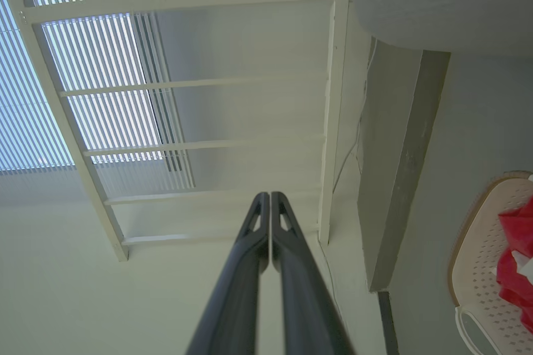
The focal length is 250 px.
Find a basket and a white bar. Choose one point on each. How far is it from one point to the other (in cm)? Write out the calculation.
Basket: at (482, 243), depth ≈ 41.5 cm
White bar: at (205, 144), depth ≈ 81.4 cm
Gap in the image plane ≈ 61.6 cm
Depth gap = 81.4 - 41.5 = 39.9 cm
Total distance = sqrt(gap in the image plane^2 + depth gap^2) = sqrt(61.6^2 + 39.9^2) = 73.4 cm
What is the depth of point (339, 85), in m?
0.735
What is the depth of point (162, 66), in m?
0.847
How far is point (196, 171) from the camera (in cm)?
111.7
